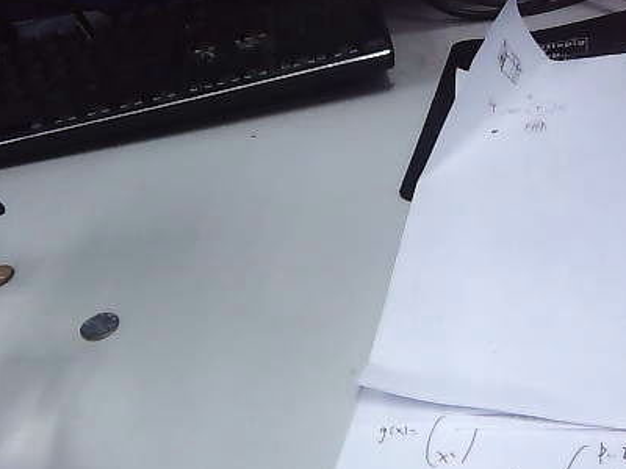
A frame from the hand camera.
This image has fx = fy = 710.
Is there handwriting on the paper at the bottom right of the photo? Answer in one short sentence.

Yes, there is handwriting on that paper.

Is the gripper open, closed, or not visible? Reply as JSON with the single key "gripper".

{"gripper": "not visible"}

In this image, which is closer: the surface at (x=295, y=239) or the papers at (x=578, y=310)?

The papers at (x=578, y=310).

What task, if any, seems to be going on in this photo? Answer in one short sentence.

No clear task is under way; the camera is just looking over a desk with a few items on it.

